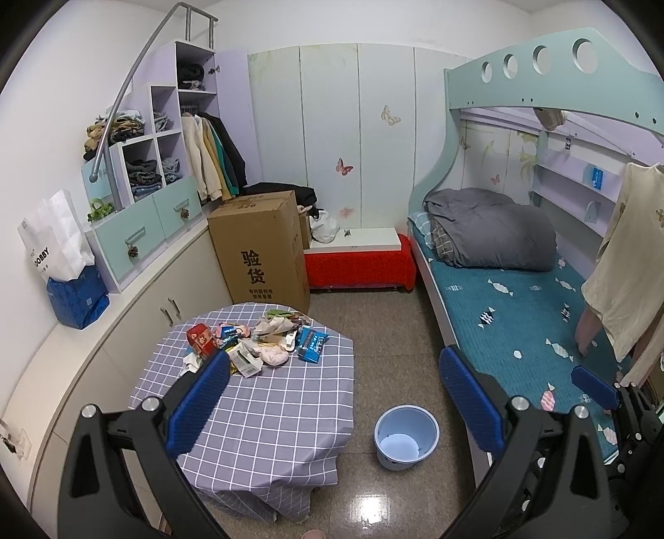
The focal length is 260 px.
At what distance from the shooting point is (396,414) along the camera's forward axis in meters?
0.890

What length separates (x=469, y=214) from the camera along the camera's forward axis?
4.543 ft

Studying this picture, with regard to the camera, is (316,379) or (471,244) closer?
(316,379)

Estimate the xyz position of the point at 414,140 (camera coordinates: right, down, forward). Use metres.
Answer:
(0.578, -0.982, 1.573)

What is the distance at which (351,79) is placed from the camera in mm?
1360

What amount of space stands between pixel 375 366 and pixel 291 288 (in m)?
0.662

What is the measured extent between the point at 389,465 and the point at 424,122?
6.634 ft

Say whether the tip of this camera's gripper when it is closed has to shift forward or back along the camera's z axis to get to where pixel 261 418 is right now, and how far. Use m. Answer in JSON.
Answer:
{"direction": "forward", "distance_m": 0.325}

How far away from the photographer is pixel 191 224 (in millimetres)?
1257

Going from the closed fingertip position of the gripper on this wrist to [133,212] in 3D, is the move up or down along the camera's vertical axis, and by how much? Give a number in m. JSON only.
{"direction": "up", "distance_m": 0.313}

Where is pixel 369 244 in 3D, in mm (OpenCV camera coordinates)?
(248, -225, 1742)

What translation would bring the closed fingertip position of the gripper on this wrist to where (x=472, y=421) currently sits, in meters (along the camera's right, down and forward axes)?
(0.052, 0.019, -0.057)

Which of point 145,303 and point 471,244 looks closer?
point 145,303

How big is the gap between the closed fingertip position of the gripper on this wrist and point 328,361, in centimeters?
47.7

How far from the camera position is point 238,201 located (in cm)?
141.5

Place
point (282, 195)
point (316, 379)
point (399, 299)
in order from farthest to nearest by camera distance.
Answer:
1. point (399, 299)
2. point (282, 195)
3. point (316, 379)

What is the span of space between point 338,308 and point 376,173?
1021mm

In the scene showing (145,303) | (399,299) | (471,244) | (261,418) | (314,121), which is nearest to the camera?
(261,418)

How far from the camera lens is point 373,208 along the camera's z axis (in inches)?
74.68

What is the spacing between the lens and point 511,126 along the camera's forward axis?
1.349m

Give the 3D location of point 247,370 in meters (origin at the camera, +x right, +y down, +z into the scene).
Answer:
(-0.197, 0.212, 0.534)

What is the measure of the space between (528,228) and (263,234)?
153.7 centimetres

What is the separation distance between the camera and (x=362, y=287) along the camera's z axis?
1871 mm

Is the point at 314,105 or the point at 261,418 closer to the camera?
the point at 261,418

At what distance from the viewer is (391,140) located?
1593 mm

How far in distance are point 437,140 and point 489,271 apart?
1.000m

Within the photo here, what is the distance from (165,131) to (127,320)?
3.098ft
